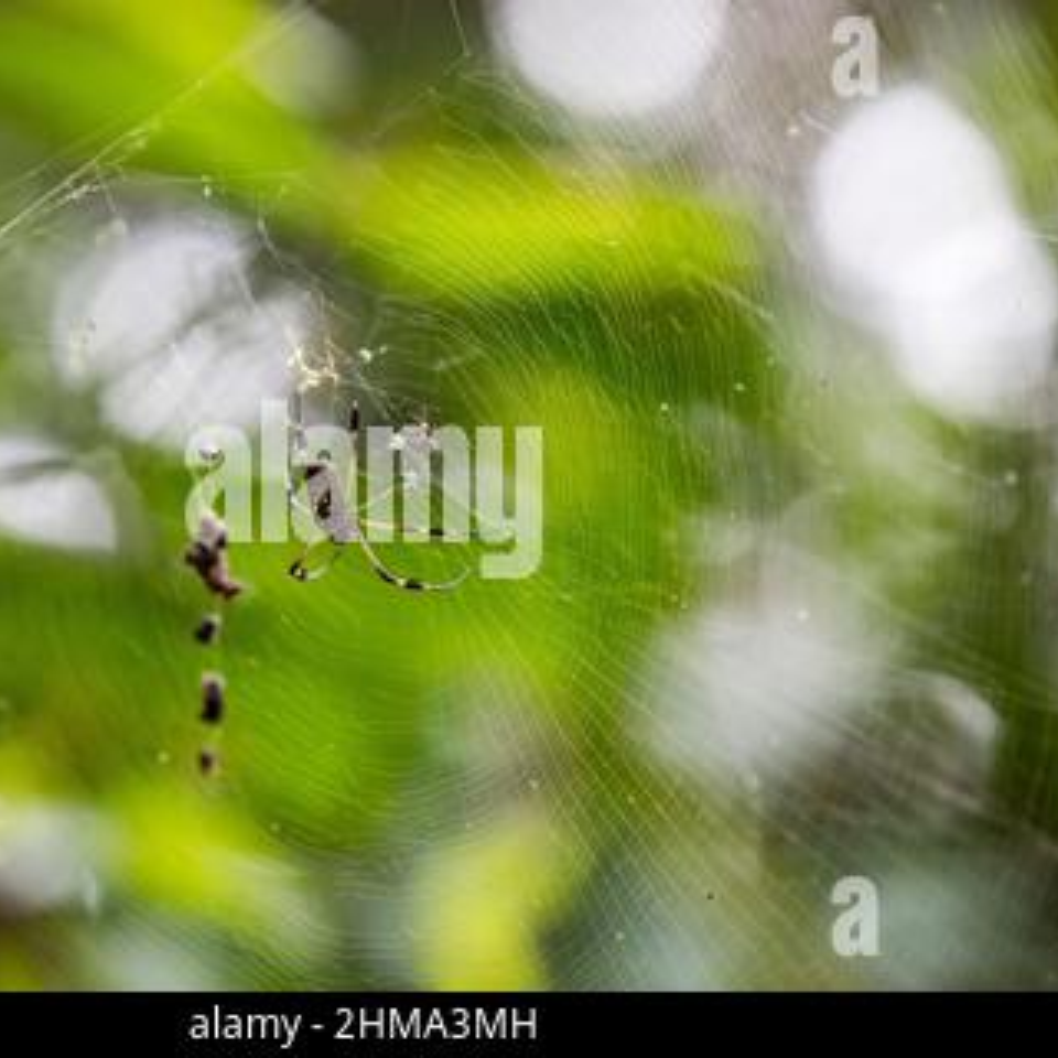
**Quick check: how far is the spider on web at 345,514 from the point at 745,388?**
0.107 meters

**How far from the camera would you say the point at 18,447 is?**
0.658 meters

**Compute the depth of the point at 619,484 in camera coordinates.**
0.637 meters

**The point at 745,388 is how far from the camera?**
0.692 meters

